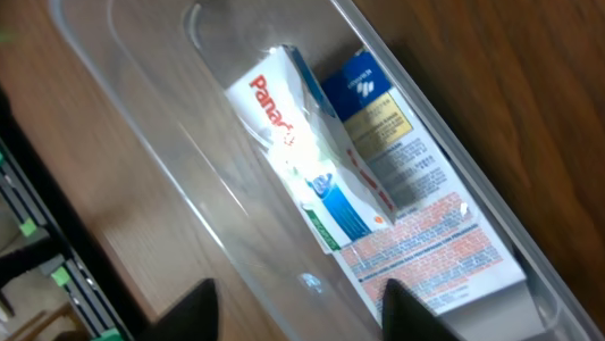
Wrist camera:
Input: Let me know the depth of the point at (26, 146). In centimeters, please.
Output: The point at (26, 146) lies at roughly 39.9 centimeters from the camera.
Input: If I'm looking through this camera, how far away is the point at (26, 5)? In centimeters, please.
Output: The point at (26, 5) lies at roughly 34.5 centimeters from the camera.
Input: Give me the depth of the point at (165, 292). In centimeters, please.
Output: Judging by eye, the point at (165, 292) is 37.9 centimeters from the camera.
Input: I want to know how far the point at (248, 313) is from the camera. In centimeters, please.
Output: Relative to the camera, the point at (248, 313) sits at a depth of 34.5 centimeters.
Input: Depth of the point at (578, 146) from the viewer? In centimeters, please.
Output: The distance from the camera to the point at (578, 146) is 21.8 centimeters.
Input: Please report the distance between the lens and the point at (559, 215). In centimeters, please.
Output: The distance between the lens and the point at (559, 215) is 23.1 centimeters.
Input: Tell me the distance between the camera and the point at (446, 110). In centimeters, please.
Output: The image puts the point at (446, 110) at a depth of 23.9 centimeters.
